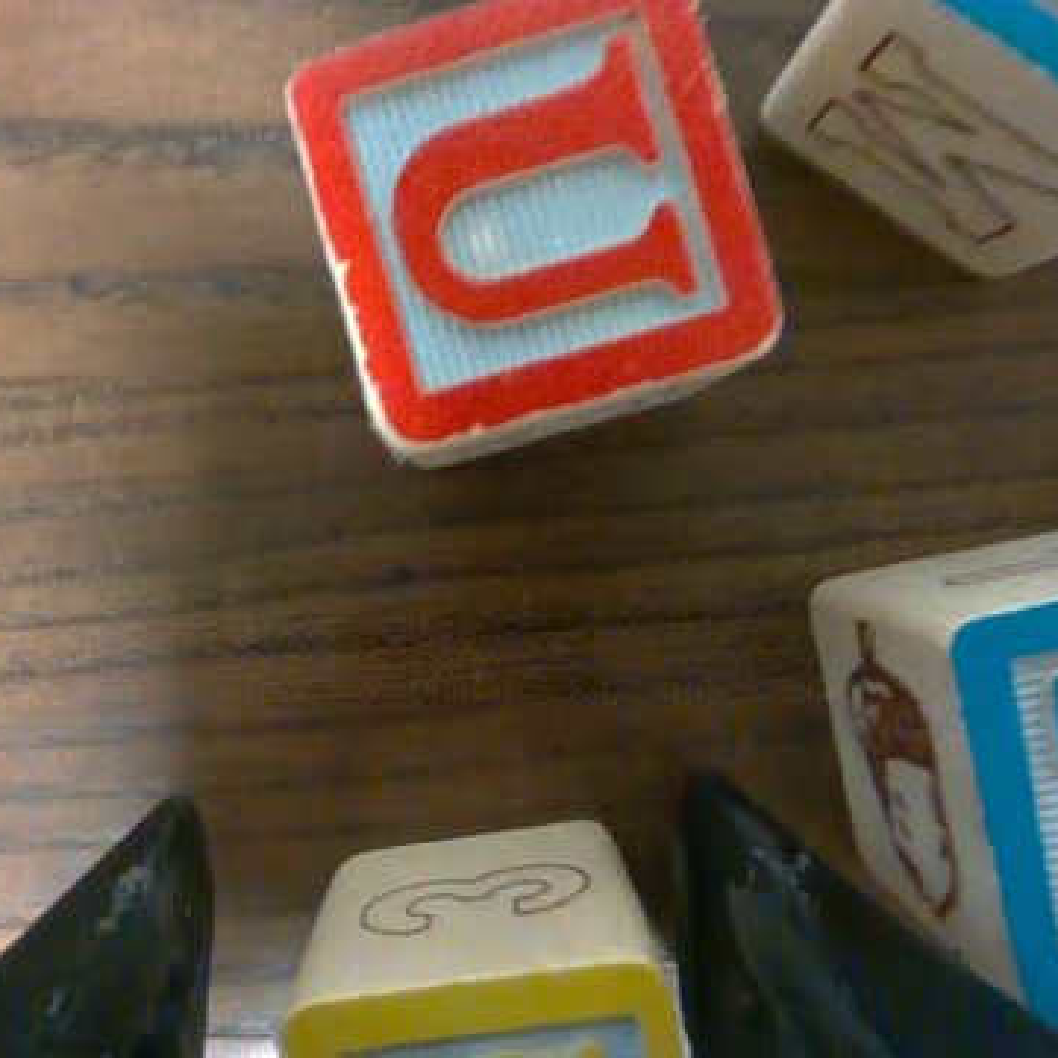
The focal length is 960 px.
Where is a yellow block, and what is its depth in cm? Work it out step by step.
Pixel: (474, 941)
Opposite edges: (310, 938), (659, 938)
Size in the image = 659 - 310 = 349 px
Physical size ≈ 2.9 cm
Depth = focal length * physical size / size in the image = 960 * 2.9 / 349 = 8.0 cm
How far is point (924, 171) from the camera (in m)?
0.084
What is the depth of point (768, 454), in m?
0.097
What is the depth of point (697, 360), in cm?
6.7
